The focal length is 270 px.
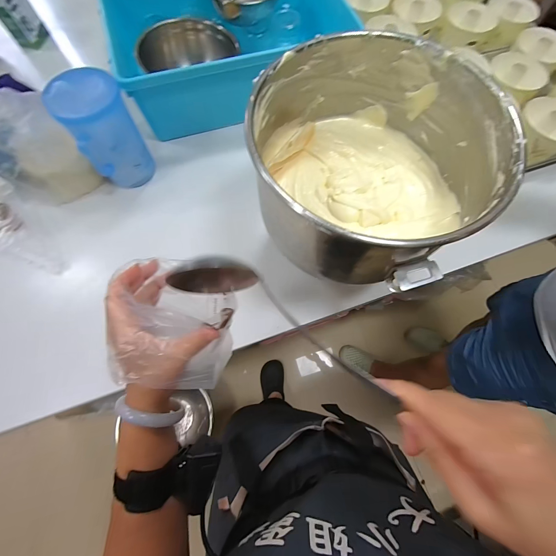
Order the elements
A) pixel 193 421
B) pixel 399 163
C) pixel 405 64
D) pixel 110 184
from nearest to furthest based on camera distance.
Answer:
pixel 405 64, pixel 399 163, pixel 110 184, pixel 193 421

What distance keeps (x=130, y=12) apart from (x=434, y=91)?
0.821 meters

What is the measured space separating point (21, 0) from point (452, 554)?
147.7cm

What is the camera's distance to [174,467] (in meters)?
0.280

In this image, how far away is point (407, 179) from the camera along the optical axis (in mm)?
509

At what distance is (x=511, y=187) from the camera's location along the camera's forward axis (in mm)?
323

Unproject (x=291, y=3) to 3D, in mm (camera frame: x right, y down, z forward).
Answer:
(41, -801, 792)

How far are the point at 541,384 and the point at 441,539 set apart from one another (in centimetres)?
57.8

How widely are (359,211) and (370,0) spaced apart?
0.884 m

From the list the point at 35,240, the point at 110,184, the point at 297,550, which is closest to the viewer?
the point at 297,550

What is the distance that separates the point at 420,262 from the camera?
0.377m

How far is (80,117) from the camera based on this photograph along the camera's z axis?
49.6cm

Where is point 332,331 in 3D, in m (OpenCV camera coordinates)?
(0.288, 0.285, 1.437)

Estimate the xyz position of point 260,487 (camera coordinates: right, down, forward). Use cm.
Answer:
(-2.3, 28.6, 37.0)

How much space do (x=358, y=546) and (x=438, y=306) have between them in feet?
4.185

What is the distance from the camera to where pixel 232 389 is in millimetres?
1273

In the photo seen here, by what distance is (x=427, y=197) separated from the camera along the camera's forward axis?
0.494 metres

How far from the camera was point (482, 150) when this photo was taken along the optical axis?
410 mm

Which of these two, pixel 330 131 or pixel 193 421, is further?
pixel 193 421

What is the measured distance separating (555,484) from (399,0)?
122.3 centimetres

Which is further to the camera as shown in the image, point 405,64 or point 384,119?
point 384,119

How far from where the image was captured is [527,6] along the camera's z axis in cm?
83.8

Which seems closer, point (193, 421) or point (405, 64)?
point (405, 64)
